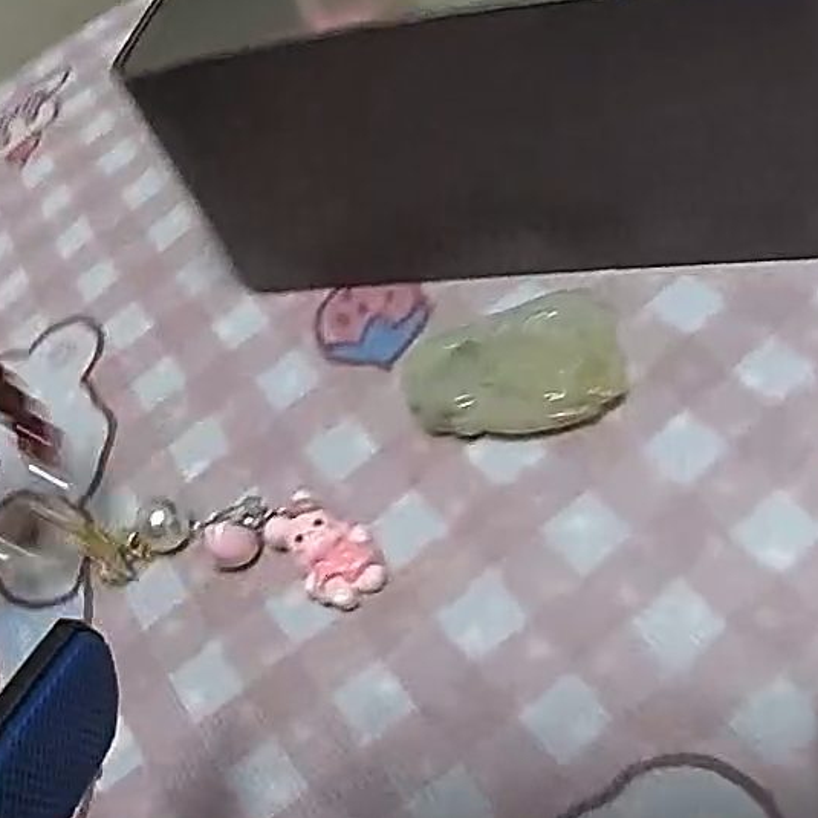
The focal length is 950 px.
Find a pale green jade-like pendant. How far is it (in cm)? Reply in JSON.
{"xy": [519, 373], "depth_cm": 17.9}
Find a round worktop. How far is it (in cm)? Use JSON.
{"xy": [801, 595], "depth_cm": 14.7}
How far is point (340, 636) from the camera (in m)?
0.163
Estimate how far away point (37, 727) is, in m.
0.087
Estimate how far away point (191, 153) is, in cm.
18.4
